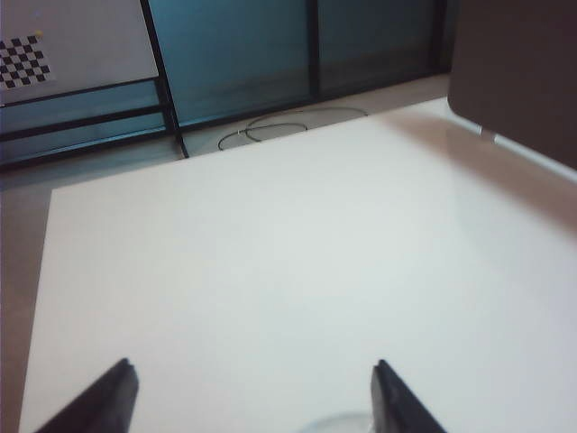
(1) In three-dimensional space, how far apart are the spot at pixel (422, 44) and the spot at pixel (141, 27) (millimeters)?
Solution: It's about 2013mm.
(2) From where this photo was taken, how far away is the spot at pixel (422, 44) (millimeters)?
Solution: Approximately 2997mm.
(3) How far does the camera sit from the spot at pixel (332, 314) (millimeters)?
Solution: The spot at pixel (332, 314) sits about 416mm away.
